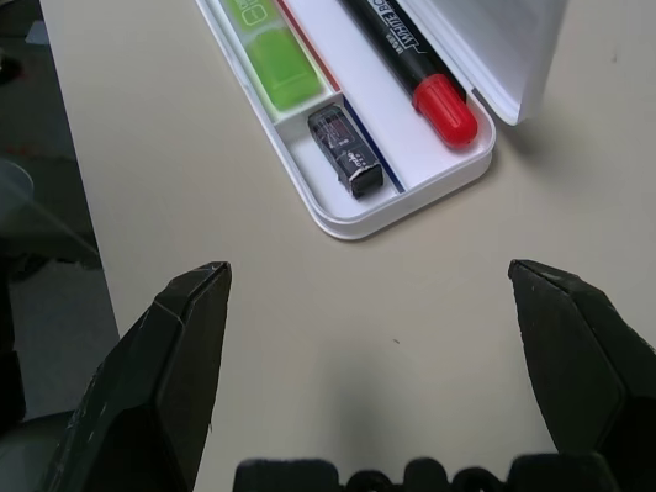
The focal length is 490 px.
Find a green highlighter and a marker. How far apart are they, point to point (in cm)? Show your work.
Green highlighter: at (284, 69), depth ≈ 22.9 cm
Marker: at (416, 63), depth ≈ 21.5 cm
Difference across the image ≈ 6.0 cm
Depth difference = 22.9 - 21.5 = 1.4 cm
Total distance = √(difference across the image² + depth difference²) = √(6.0² + 1.4²) = 6.2 cm
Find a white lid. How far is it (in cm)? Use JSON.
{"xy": [490, 11], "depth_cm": 18.9}
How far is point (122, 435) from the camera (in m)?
0.073
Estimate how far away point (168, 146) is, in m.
0.238
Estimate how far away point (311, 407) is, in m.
0.187
